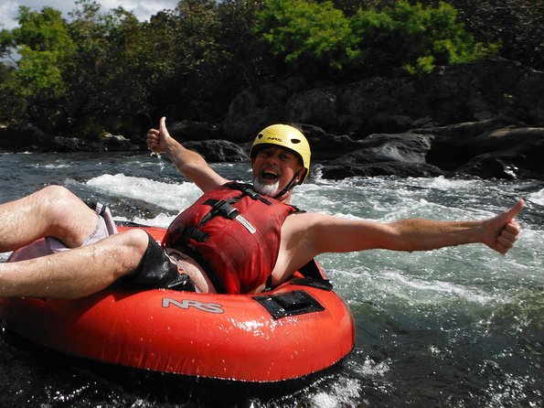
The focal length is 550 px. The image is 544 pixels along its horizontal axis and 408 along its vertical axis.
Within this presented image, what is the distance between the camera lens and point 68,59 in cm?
2999

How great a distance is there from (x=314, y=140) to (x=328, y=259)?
1215 cm

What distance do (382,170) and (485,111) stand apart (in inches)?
346

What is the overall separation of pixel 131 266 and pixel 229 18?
26.8m

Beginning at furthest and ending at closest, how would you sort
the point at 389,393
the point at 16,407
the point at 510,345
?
the point at 510,345
the point at 389,393
the point at 16,407

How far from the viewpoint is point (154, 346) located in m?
2.48

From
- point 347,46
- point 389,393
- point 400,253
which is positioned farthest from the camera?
point 347,46

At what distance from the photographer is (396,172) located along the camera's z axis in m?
12.1

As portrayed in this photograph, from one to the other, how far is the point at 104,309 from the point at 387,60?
71.6 feet

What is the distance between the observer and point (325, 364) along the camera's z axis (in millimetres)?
2822

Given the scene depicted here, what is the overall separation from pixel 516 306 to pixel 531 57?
63.3ft

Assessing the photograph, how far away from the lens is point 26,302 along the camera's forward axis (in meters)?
2.66

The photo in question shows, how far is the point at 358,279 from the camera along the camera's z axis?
4.70 meters

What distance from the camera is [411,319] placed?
3894 mm

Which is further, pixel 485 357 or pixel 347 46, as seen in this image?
pixel 347 46

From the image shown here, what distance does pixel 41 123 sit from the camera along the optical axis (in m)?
29.4

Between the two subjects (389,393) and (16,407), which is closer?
(16,407)

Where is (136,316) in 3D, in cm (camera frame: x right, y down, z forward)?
(-62, 51, 252)

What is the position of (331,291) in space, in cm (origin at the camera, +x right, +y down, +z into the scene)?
(36, 53, 334)

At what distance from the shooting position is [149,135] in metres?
4.44

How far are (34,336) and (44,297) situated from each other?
0.99ft

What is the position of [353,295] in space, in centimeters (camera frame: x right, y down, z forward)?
(63, 71, 431)
